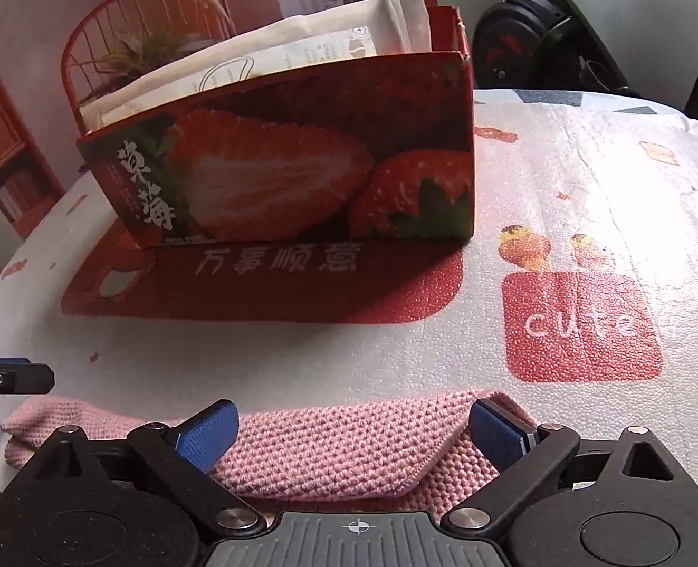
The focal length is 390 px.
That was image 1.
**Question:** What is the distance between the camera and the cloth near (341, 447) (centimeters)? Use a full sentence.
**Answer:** From the viewpoint of this photo, the cloth near (341, 447) is 13.1 centimetres away.

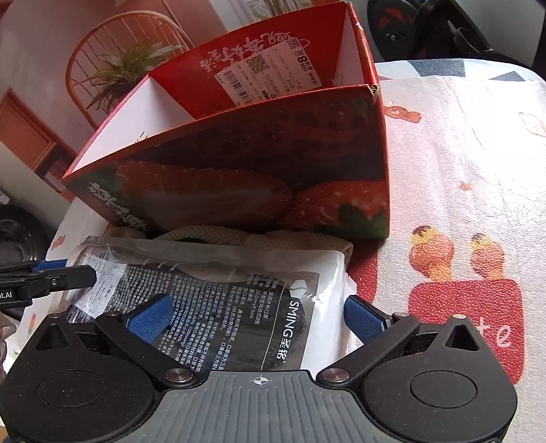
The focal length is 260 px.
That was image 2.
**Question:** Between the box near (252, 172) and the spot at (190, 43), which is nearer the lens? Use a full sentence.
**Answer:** Weighing the spot at (190, 43) against the box near (252, 172) for camera distance, the nearer is the box near (252, 172).

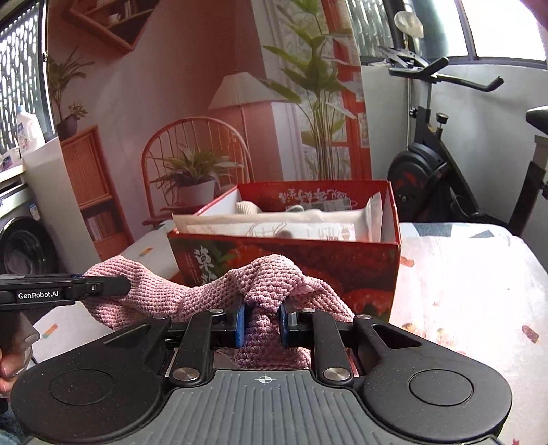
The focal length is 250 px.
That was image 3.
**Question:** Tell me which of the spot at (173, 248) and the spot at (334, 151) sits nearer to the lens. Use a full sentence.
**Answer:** In this photo, of the spot at (173, 248) and the spot at (334, 151), the one closer to the camera is the spot at (173, 248).

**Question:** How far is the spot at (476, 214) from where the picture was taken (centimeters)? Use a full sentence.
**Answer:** In camera coordinates, the spot at (476, 214) has a depth of 55.4 centimetres.

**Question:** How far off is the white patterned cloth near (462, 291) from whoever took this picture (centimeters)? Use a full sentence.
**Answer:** The distance between the lens and the white patterned cloth near (462, 291) is 29.8 centimetres.

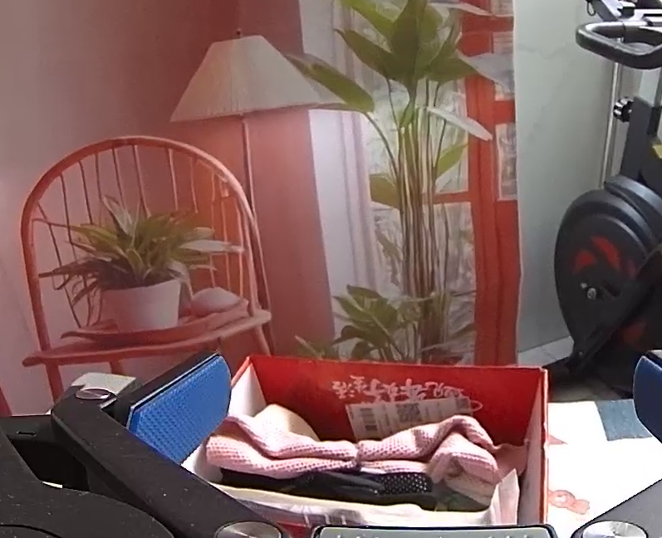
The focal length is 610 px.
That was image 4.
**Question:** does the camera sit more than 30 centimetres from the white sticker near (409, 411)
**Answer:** yes

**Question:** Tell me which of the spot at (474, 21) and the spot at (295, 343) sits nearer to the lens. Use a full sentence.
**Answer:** Comparing the spot at (474, 21) with the spot at (295, 343), the nearer to the camera is the spot at (474, 21).

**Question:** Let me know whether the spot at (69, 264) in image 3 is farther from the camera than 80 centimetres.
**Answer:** yes

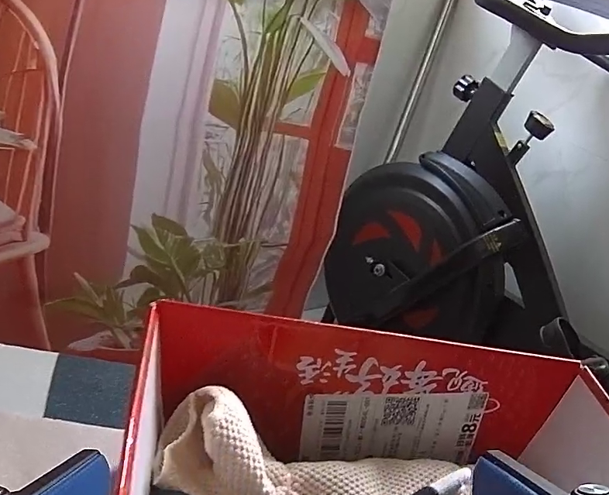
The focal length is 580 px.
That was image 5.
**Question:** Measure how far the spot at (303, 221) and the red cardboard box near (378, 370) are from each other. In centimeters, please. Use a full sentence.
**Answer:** As the crow flies, the spot at (303, 221) to the red cardboard box near (378, 370) is 63.4 centimetres.

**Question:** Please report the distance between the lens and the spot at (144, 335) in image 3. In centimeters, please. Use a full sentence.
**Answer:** Looking through the camera, the spot at (144, 335) in image 3 is about 8.0 centimetres away.

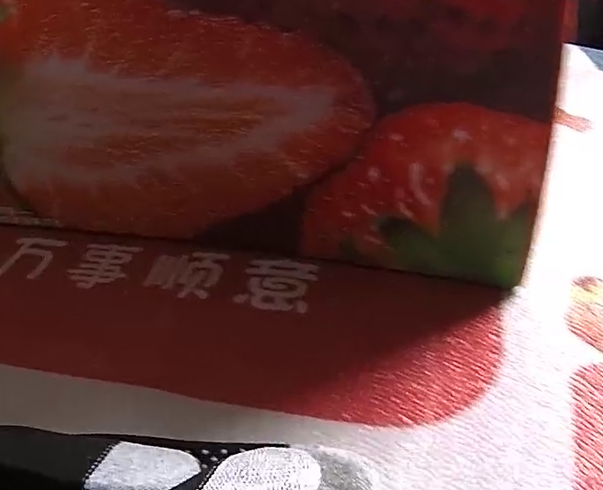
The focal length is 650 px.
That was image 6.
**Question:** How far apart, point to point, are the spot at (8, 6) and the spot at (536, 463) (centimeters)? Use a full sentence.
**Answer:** Measured in 3D, the distance from the spot at (8, 6) to the spot at (536, 463) is 23.4 centimetres.

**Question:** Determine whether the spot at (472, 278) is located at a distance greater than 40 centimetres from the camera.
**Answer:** no

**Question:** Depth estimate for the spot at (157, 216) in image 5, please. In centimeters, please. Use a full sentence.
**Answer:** Seen from the camera, the spot at (157, 216) in image 5 lies at a depth of 80.5 centimetres.

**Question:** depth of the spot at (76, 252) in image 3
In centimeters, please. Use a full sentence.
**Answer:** The camera sees the spot at (76, 252) in image 3 at a depth of 123.5 centimetres.

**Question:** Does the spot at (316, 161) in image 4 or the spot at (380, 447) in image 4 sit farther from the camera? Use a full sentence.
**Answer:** Comparing how far the spot at (316, 161) in image 4 and the spot at (380, 447) in image 4 are from the camera, the farther is the spot at (316, 161) in image 4.

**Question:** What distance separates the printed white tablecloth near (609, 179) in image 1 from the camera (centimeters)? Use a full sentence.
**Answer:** In camera coordinates, the printed white tablecloth near (609, 179) in image 1 has a depth of 28.2 centimetres.

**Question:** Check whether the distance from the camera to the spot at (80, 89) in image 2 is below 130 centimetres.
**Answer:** yes

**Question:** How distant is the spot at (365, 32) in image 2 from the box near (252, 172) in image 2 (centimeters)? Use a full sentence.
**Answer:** The vector from the box near (252, 172) in image 2 to the spot at (365, 32) in image 2 has a length of 127.5 centimetres.

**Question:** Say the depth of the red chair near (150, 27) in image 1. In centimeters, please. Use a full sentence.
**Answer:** From where the picture was taken, the red chair near (150, 27) in image 1 is about 64.6 centimetres away.

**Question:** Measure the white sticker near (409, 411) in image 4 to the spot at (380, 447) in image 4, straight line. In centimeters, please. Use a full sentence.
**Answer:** A string stretched from the white sticker near (409, 411) in image 4 to the spot at (380, 447) in image 4 would measure 8.7 centimetres.

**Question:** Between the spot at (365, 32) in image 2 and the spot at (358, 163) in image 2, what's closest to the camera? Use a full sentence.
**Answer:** Weighing the spot at (365, 32) in image 2 against the spot at (358, 163) in image 2 for camera distance, the nearer is the spot at (358, 163) in image 2.

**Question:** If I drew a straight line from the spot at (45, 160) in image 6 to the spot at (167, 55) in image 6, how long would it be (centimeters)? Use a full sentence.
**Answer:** From the spot at (45, 160) in image 6 to the spot at (167, 55) in image 6 it is 7.8 centimetres.

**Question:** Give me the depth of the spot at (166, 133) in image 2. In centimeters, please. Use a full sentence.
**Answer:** The camera sees the spot at (166, 133) in image 2 at a depth of 13.7 centimetres.

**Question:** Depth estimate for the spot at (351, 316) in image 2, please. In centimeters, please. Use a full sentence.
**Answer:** The spot at (351, 316) in image 2 sits 12.2 centimetres from the camera.

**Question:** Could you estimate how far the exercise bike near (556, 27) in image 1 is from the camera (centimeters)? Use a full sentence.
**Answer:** The distance from the camera to the exercise bike near (556, 27) in image 1 is 72.8 centimetres.

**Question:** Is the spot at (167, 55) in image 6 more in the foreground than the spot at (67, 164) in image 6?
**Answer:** yes

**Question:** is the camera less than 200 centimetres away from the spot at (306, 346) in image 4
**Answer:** yes

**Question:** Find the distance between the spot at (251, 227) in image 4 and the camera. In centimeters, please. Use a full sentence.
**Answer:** From where the picture was taken, the spot at (251, 227) in image 4 is about 105.6 centimetres away.

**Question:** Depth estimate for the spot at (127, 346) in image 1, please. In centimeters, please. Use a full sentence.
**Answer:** The distance between the lens and the spot at (127, 346) in image 1 is 26.3 centimetres.

